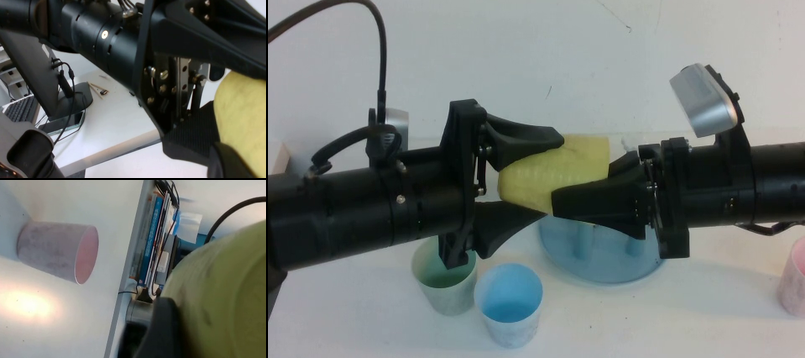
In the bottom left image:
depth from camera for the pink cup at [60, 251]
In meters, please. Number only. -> 0.437
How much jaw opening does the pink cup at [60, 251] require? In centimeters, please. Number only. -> 6.6
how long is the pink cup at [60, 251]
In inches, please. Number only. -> 4.2
